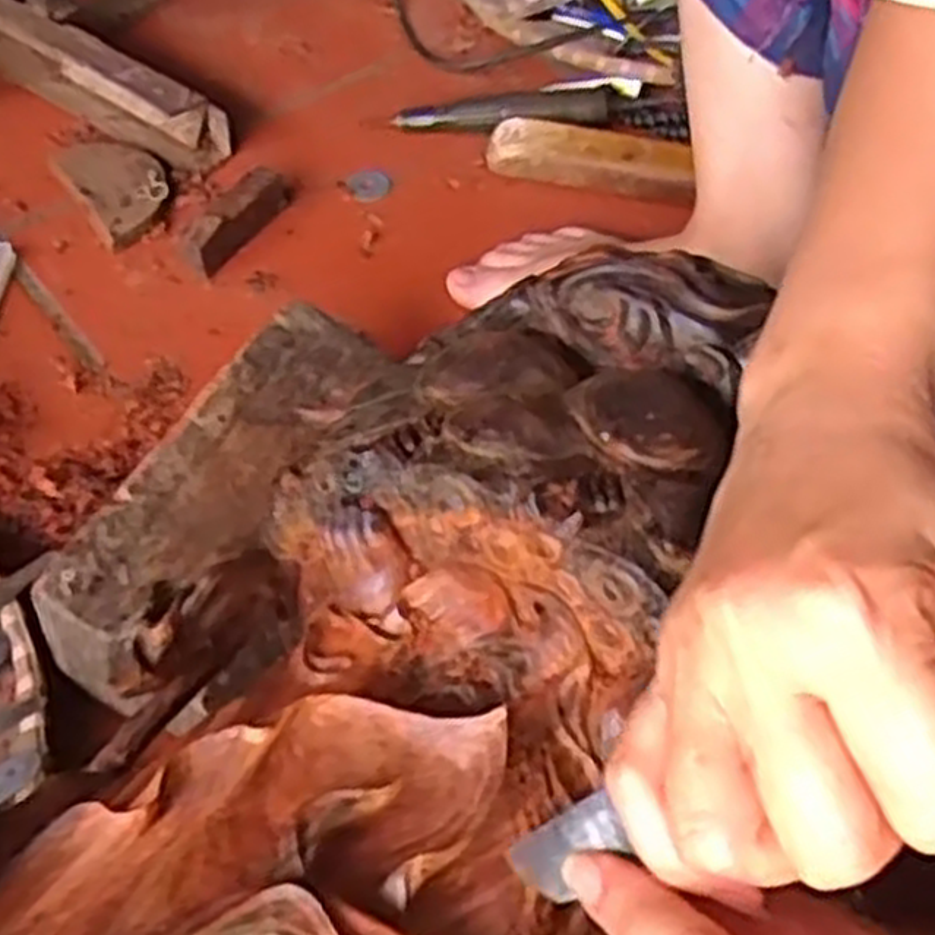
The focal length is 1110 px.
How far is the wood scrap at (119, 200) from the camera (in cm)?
72.2
